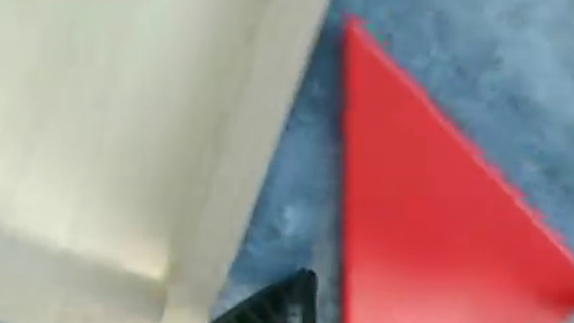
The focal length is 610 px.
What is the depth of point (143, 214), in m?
0.117
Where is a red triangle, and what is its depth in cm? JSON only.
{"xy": [458, 283], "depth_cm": 11.4}
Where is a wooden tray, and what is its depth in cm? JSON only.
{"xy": [104, 61], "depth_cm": 11.0}
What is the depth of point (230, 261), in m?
0.113
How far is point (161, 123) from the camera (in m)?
0.113
